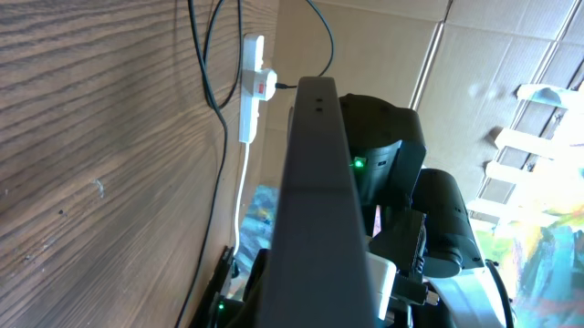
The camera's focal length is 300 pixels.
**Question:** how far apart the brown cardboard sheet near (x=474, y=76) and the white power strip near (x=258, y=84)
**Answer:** The white power strip near (x=258, y=84) lies at a distance from the brown cardboard sheet near (x=474, y=76) of about 66.9 centimeters.

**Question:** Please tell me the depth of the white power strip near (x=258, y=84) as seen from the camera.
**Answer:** Relative to the camera, the white power strip near (x=258, y=84) sits at a depth of 52.9 centimeters.

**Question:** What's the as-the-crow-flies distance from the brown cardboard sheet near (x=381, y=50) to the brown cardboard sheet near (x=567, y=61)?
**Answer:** Measured in 3D, the distance from the brown cardboard sheet near (x=381, y=50) to the brown cardboard sheet near (x=567, y=61) is 50.6 centimeters.

